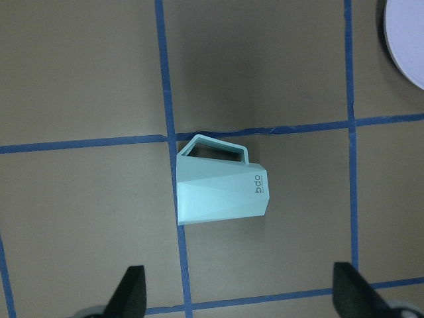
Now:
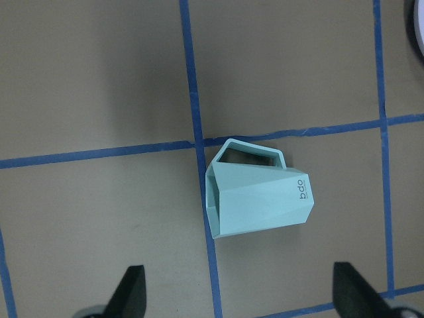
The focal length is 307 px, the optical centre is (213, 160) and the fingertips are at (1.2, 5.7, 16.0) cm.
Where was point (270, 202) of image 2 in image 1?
[227, 195]
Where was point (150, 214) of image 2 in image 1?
[126, 200]
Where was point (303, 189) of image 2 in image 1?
[260, 184]
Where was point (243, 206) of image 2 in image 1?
[199, 197]
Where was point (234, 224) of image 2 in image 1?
[192, 213]
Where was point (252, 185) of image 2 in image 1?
[210, 178]
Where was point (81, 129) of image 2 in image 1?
[65, 121]
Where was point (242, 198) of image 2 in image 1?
[200, 190]
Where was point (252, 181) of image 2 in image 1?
[211, 175]
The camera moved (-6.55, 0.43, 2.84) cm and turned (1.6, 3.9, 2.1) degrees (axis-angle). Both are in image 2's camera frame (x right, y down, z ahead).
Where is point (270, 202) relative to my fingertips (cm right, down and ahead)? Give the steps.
Match in image 1: (227, 195)
Lens distortion: small
Without the rotation = (227, 195) rotated by (-1.6, -3.9, -2.1) degrees = (208, 204)
Shift in x = 208 - 270 = -62 px
Pixels from centre = 208 - 213 = -5 px
Depth = (focal length · move right - pixels from centre · move ahead) / shift = (307 · (-6.55) - (-5) · 2.84) / (-62) = (-2010.85 - (-14.2)) / (-62) = -1996.65 / (-62) = 32.2 cm
Right of the camera = (x - centre x) · depth / focal length = (270 - 213) · 32.2 / 307 = 6.0 cm
Down from the camera = (y - centre y) · depth / focal length = (202 - 160) · 32.2 / 307 = 4.4 cm
Offset = (right, down, depth) - fingertips = (6.0, 4.4, 32.2) - (1.2, 5.7, 16.0) = (4.8, -1.3, 16.2) cm
Between the fingers? no
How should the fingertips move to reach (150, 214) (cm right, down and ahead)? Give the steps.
Match in image 1: (126, 200)
Lens distortion: small
Without the rotation = (126, 200) rotated by (-1.6, -3.9, -2.1) degrees = (104, 213)
Shift in x = 104 - 150 = -46 px
Pixels from centre = 104 - 213 = -109 px
Depth = (focal length · move right - pixels from centre · move ahead) / shift = (307 · (-6.55) - (-109) · 2.84) / (-46) = (-2010.85 - (-309.56)) / (-46) = -1701.29 / (-46) = 37.0 cm
Right of the camera = (x - centre x) · depth / focal length = (150 - 213) · 37.0 / 307 = -7.6 cm
Down from the camera = (y - centre y) · depth / focal length = (214 - 160) · 37.0 / 307 = 6.5 cm
Offset = (right, down, depth) - fingertips = (-7.6, 6.5, 37.0) - (1.2, 5.7, 16.0) = (-8.8, 0.8, 21.0) cm
Between the fingers? no
